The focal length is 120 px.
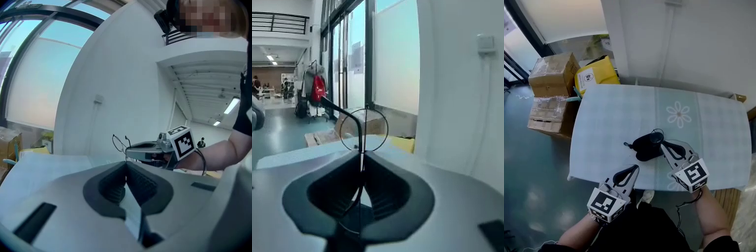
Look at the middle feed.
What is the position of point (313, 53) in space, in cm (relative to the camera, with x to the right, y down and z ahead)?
(-179.8, -193.7, 270.2)

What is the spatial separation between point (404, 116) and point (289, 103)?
13.699 feet

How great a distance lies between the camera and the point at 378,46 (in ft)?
4.262

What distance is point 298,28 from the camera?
2591mm

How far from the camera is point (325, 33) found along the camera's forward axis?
7.847ft

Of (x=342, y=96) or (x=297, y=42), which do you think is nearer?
(x=342, y=96)

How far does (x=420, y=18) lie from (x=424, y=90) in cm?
44.5

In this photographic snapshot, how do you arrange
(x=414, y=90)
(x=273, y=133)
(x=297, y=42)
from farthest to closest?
(x=297, y=42), (x=273, y=133), (x=414, y=90)

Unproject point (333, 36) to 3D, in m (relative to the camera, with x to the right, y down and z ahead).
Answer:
(-1.005, -1.975, 2.142)

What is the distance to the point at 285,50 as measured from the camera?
2.946 meters

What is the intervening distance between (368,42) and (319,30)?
2.517 m

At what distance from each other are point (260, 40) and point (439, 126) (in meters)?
4.631

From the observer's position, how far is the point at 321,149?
1.750ft

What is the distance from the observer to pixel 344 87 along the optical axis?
2.082m

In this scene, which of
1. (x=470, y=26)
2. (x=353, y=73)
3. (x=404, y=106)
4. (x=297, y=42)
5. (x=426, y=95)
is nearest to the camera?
(x=470, y=26)

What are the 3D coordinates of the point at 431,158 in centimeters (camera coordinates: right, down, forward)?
(33.3, 21.6, 78.2)

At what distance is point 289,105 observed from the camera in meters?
3.694

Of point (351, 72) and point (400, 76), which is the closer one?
point (400, 76)

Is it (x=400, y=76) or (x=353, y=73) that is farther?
(x=353, y=73)

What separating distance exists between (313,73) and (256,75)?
3.405 m

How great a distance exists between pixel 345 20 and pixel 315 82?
1.403 metres

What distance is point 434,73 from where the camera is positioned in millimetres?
617

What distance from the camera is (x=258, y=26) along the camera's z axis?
1728 millimetres
